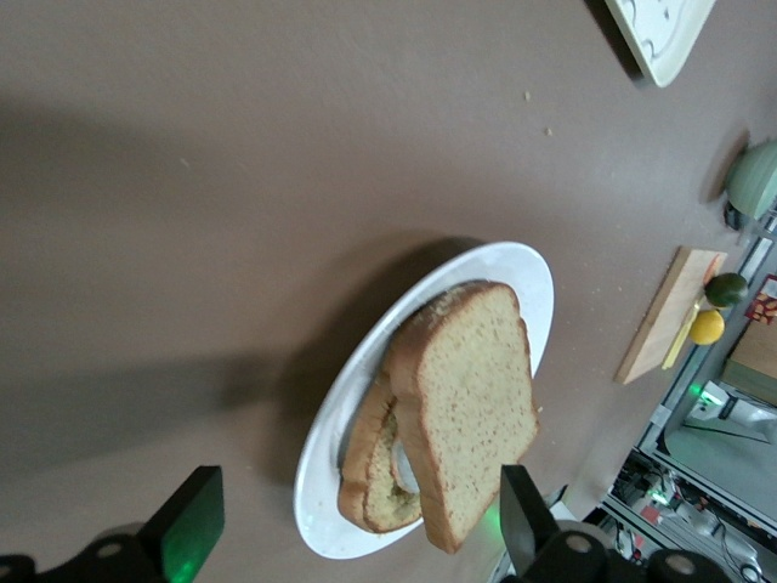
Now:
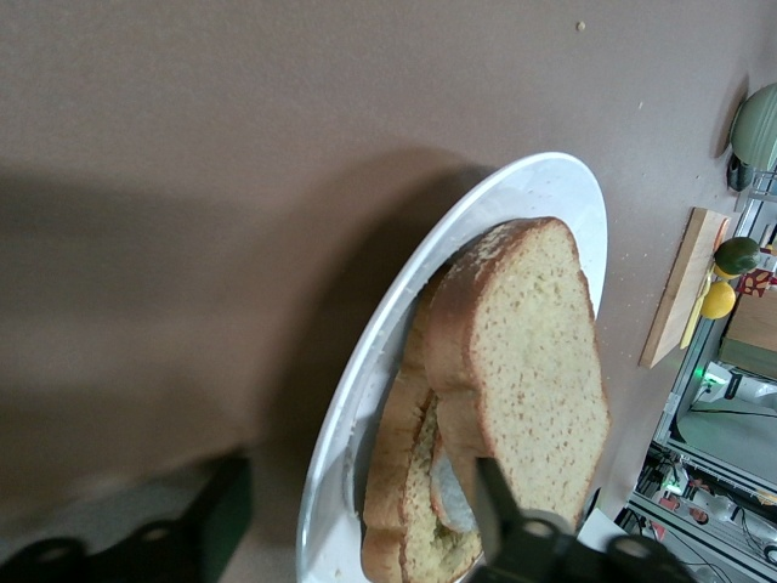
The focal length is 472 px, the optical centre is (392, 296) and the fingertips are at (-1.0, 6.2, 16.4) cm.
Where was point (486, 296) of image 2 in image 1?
[433, 340]
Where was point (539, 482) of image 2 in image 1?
[463, 464]
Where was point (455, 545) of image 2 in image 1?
[407, 502]
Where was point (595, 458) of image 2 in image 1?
[518, 454]
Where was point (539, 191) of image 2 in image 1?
[492, 264]
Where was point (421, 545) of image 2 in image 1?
[380, 497]
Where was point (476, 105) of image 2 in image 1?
[457, 198]
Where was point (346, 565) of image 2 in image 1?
[326, 501]
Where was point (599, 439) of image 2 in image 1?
[524, 440]
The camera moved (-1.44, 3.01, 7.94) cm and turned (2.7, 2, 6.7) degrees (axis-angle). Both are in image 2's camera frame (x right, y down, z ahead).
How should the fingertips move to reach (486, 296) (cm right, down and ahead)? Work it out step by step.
Same point in image 1: (433, 340)
Lens distortion: small
Without the rotation = (433, 340) rotated by (-2.7, -2, -6.7) degrees = (423, 358)
Disparity in x = 423 - 486 = -63 px
Pixels from centre = 423 - 392 = 31 px
Depth = (focal length · move right - pixels from centre · move ahead) / disparity = (472 · (-1.44) - 31 · 7.94) / (-63) = (-679.68 - 246.14) / (-63) = -925.82 / (-63) = 14.7 cm
Right of the camera = (x - centre x) · depth / focal length = (486 - 392) · 14.7 / 472 = 2.9 cm
Down from the camera = (y - centre y) · depth / focal length = (296 - 296) · 14.7 / 472 = 0.0 cm
From the fingertips = (right, down, depth) - fingertips = (2.9, 0.0, 14.7) - (-1.0, 6.2, 16.4) = (3.9, -6.2, -1.7) cm
Between the fingers? no
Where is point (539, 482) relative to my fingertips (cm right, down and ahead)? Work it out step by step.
Same point in image 1: (463, 464)
Lens distortion: small
Without the rotation = (463, 464) rotated by (-2.7, -2, -6.7) degrees = (468, 480)
Disparity in x = 468 - 539 = -71 px
Pixels from centre = 468 - 392 = 76 px
Depth = (focal length · move right - pixels from centre · move ahead) / disparity = (472 · (-1.44) - 76 · 7.94) / (-71) = (-679.68 - 603.44) / (-71) = -1283.12 / (-71) = 18.1 cm
Right of the camera = (x - centre x) · depth / focal length = (539 - 392) · 18.1 / 472 = 5.6 cm
Down from the camera = (y - centre y) · depth / focal length = (482 - 296) · 18.1 / 472 = 7.1 cm
From the fingertips = (right, down, depth) - fingertips = (5.6, 7.1, 18.1) - (-1.0, 6.2, 16.4) = (6.6, 0.9, 1.7) cm
Between the fingers? no
